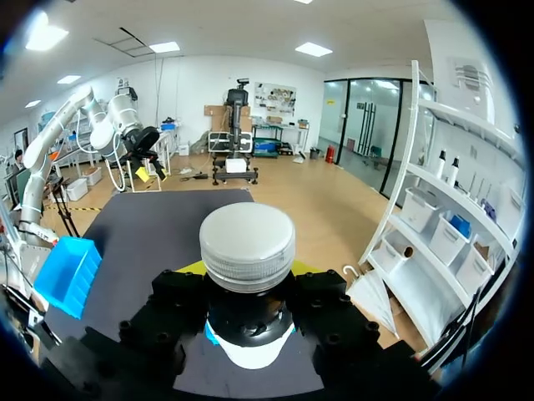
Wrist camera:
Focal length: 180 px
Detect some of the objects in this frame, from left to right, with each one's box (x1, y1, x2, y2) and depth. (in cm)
1. cardboard box: [204, 105, 250, 117], 362.7 cm
2. cardboard box: [211, 115, 252, 132], 375.5 cm
3. red fire extinguisher: [325, 145, 335, 164], 411.1 cm
4. white umbrella: [343, 266, 399, 338], 99.2 cm
5. white plastic bin: [375, 238, 408, 273], 105.5 cm

